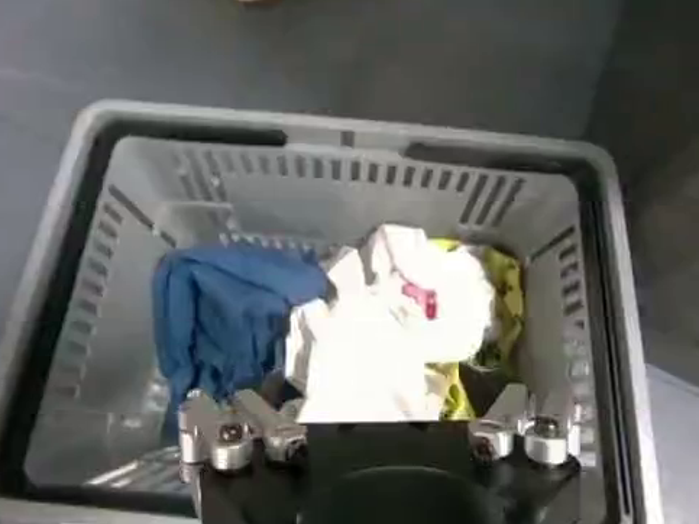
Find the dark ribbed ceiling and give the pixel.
no dark ribbed ceiling in this image
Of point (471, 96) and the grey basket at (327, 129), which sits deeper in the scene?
point (471, 96)
